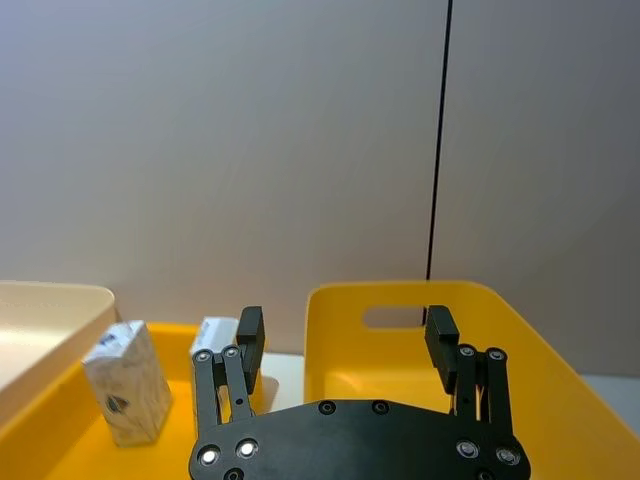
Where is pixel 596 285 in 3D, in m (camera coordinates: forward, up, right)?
(0.427, -0.050, 0.301)

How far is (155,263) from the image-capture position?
0.50 metres

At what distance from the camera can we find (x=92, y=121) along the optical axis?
444 mm

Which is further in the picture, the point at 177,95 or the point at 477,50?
the point at 177,95

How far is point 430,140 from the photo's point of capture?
40.2 cm

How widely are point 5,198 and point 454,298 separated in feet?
1.87

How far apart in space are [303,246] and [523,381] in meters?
0.26

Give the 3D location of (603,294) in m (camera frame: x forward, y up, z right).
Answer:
(0.429, -0.060, 0.311)

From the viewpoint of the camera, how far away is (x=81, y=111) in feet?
1.45

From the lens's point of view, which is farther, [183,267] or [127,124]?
[183,267]

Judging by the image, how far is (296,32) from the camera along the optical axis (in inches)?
15.18

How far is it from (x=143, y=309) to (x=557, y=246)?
511 millimetres

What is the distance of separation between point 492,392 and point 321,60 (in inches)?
13.77

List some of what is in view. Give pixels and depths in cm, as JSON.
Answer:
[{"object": "yellow bin", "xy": [500, 301], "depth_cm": 40.2}]

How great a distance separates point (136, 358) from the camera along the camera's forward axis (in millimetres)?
360

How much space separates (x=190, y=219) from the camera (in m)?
0.47

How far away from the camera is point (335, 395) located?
0.44 m

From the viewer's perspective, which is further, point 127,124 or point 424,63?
point 127,124
